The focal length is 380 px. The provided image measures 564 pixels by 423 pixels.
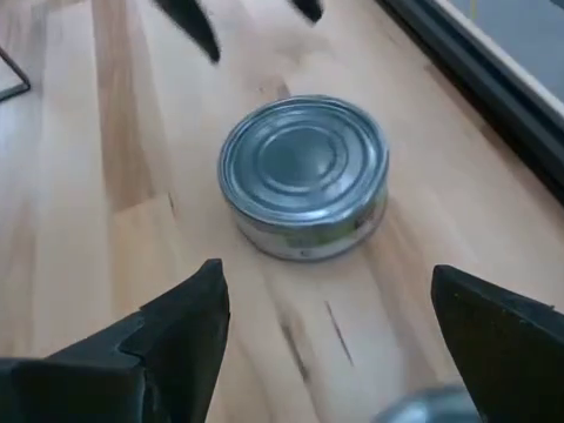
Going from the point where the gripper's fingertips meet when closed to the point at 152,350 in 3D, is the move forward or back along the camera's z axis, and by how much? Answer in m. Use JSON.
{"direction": "back", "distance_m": 0.048}

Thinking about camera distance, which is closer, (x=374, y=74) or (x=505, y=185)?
(x=505, y=185)

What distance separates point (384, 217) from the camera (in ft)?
0.642

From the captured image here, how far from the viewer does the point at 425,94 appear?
23.8 centimetres

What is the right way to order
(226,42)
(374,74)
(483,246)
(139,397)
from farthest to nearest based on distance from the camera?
(226,42) > (374,74) > (483,246) > (139,397)

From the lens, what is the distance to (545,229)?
0.175 meters

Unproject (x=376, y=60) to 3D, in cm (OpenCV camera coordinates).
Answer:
(6.6, -10.6, 26.4)

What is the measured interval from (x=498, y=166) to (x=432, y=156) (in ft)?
0.112

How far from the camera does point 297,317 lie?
17.6 cm

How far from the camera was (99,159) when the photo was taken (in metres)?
0.259

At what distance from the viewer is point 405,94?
0.792 feet

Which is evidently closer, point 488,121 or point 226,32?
point 488,121

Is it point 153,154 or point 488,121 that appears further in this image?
point 153,154

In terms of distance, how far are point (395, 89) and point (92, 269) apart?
21.2 centimetres

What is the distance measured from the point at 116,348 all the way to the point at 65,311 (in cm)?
16.7

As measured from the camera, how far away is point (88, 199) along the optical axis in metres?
0.241

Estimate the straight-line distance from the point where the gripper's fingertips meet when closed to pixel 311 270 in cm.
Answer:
8.0

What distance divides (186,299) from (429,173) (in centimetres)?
16.5

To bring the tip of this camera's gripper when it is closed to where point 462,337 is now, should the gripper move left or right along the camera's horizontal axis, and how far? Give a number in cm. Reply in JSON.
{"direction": "right", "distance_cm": 2.7}

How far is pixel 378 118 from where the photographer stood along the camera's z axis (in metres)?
0.234

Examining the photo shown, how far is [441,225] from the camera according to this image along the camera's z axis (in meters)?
0.187

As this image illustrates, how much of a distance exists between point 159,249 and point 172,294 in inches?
5.30

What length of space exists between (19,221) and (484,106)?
0.952 feet

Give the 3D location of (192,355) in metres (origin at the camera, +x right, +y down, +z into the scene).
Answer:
(-0.018, 0.028, 0.076)

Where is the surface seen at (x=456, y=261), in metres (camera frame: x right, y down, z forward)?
(0.082, 0.024, 0.176)

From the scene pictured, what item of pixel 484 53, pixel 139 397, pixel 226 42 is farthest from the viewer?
pixel 226 42

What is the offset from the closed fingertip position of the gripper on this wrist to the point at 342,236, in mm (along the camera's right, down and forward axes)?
(13, -8, 68)
